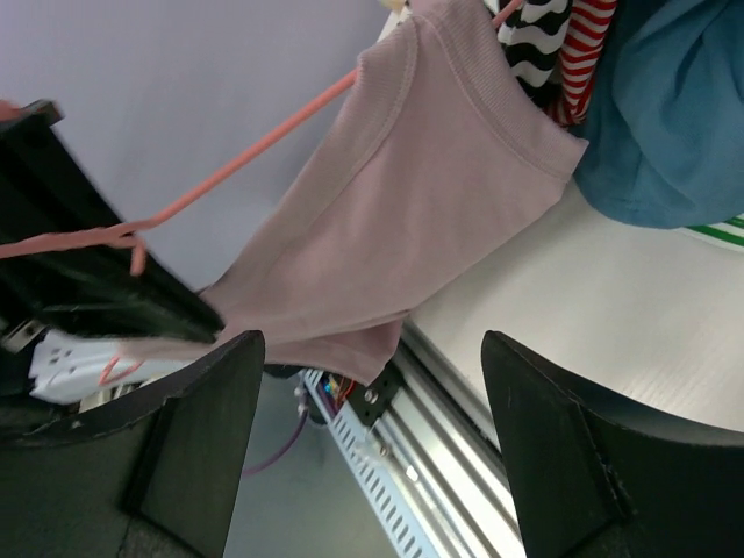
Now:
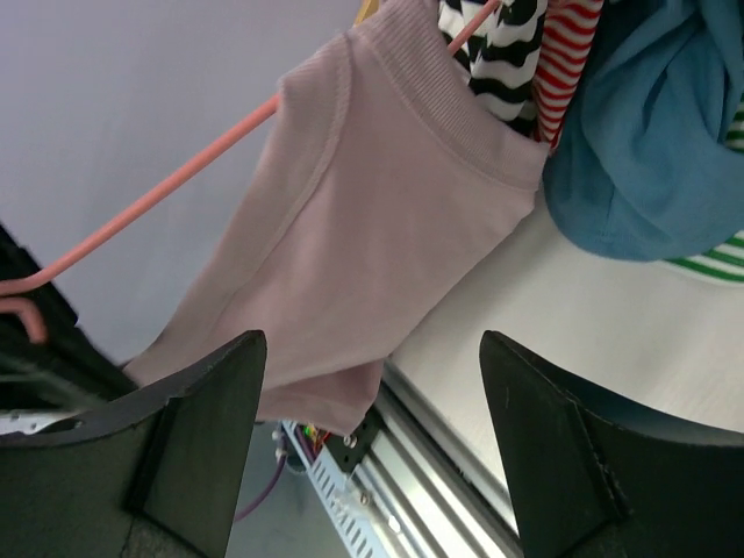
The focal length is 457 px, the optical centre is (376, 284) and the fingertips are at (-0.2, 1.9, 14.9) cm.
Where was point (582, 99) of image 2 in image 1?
[615, 63]
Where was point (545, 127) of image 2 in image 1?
[568, 92]
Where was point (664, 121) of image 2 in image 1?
[696, 88]
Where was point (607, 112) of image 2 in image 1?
[639, 76]
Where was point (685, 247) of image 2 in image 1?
[708, 214]
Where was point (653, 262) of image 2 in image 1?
[676, 229]
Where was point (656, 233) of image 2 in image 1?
[681, 200]
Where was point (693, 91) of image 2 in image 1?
[728, 58]
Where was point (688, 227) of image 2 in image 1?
[713, 195]
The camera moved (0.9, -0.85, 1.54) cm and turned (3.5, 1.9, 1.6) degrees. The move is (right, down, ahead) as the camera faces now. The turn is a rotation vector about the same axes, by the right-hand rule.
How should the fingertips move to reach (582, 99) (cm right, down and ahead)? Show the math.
In image 1: (615, 63)
Lens distortion: small
With the camera's turn undone = (615, 63) rotated by (-3.5, -1.9, -1.6) degrees = (584, 94)
Disparity in y = 94 - 99 = -5 px, too small to triangulate
Depth ≈ 27.2 cm
Right of the camera ≈ 12.4 cm
Down from the camera ≈ -11.1 cm
Offset = (right, down, depth) - fingertips = (12.4, -11.1, 27.2) - (-0.2, 1.9, 14.9) = (12.6, -13.0, 12.3) cm
Between the fingers? no
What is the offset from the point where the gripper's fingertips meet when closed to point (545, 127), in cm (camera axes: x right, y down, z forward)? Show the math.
In image 1: (568, 92)
Lens distortion: small
With the camera's turn undone = (568, 92) rotated by (-3.5, -1.9, -1.6) degrees = (541, 121)
Disparity in y = 121 - 127 = -6 px, too small to triangulate
Depth ≈ 27.5 cm
Right of the camera = (x - centre x) × depth / focal length = (545 - 376) × 27.5 / 457 = 10.2 cm
Down from the camera = (y - centre y) × depth / focal length = (127 - 284) × 27.5 / 457 = -9.4 cm
Offset = (right, down, depth) - fingertips = (10.2, -9.4, 27.5) - (-0.2, 1.9, 14.9) = (10.4, -11.3, 12.6) cm
Between the fingers? no
